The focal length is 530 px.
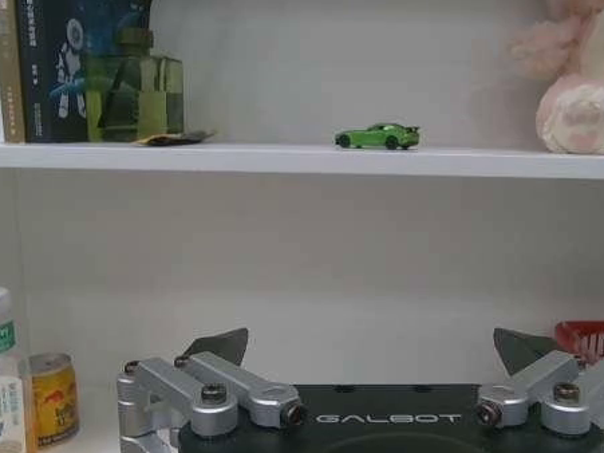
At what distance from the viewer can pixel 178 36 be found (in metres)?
0.67

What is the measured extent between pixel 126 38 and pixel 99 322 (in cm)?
39.5

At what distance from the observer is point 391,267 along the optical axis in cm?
70.1

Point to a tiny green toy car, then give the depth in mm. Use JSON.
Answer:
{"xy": [378, 138], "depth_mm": 492}

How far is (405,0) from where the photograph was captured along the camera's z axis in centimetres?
63.5

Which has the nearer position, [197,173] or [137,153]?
[137,153]

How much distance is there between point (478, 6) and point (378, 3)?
4.86 inches

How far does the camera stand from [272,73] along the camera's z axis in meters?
0.67

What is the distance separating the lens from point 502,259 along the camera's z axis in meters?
0.69

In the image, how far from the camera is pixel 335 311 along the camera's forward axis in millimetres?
721

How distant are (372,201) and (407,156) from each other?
0.25m

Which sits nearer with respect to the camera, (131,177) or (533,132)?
(533,132)

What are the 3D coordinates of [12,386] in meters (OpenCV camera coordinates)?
(-0.278, 0.155, 0.535)

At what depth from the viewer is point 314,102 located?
669 mm

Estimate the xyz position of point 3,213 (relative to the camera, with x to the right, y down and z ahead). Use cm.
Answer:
(-38.0, -1.7, 70.4)

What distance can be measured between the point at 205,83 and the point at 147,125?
0.459 ft

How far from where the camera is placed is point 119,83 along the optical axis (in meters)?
0.56

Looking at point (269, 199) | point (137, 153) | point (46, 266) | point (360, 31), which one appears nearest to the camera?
point (137, 153)
